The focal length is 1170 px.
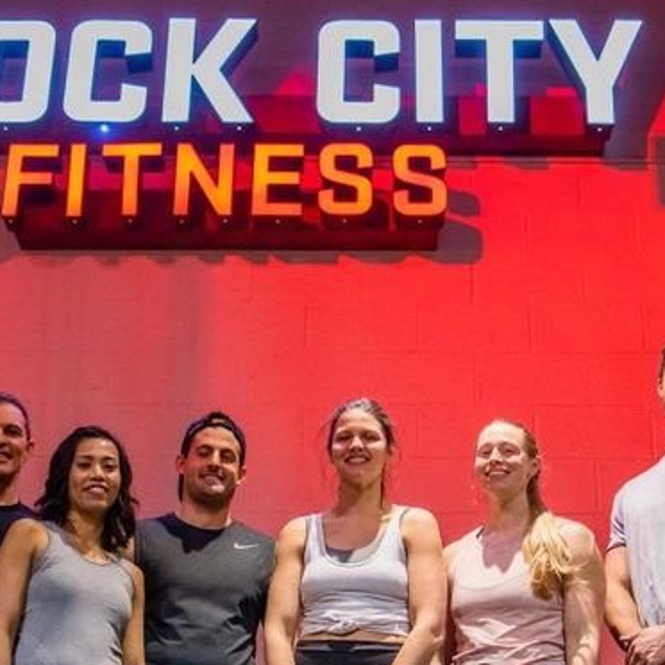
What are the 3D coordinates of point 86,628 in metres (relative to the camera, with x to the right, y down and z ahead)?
(-0.60, 0.72, 2.79)

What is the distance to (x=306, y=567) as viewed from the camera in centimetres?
307

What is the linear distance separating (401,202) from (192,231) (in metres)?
0.88

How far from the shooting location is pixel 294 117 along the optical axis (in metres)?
5.26

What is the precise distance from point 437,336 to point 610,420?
754 millimetres

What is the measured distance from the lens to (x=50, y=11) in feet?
18.0

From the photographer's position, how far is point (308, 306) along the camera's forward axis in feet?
15.8

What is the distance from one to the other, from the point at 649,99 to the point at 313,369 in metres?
2.00

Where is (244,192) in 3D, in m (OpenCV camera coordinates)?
(-0.38, -0.60, 4.98)

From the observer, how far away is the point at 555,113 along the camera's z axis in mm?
5286

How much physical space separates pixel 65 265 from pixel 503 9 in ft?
7.74

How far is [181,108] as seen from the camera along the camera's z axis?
506cm

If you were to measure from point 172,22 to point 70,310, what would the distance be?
1448mm

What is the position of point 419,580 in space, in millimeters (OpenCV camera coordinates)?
(223, 638, 3012)

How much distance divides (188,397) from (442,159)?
4.76ft

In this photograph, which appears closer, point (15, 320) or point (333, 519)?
point (333, 519)

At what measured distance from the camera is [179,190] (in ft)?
15.8

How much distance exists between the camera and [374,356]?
474 centimetres

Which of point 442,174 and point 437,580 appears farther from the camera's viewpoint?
point 442,174

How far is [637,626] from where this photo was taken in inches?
125
